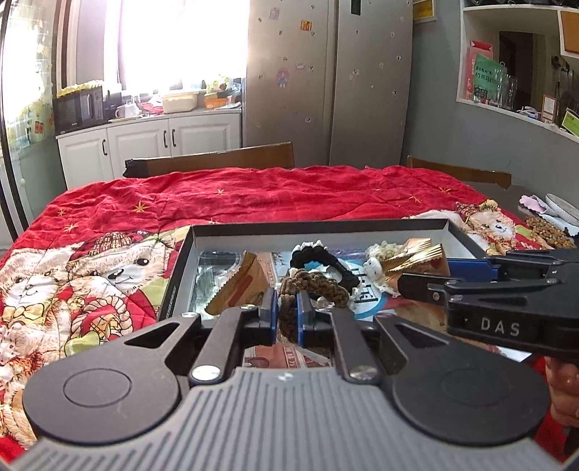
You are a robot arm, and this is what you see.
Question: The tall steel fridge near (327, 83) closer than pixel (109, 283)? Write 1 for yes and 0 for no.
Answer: 0

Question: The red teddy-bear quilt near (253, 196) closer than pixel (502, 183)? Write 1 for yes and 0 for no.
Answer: 1

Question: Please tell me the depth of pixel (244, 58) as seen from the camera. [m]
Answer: About 1.171 metres.

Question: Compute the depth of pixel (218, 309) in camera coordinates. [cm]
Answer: Pixel (218, 309) sits about 19.9 centimetres away.

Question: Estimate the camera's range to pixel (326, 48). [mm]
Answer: It's 1108 millimetres away.

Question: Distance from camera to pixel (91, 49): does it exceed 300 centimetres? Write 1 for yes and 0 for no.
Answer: 0

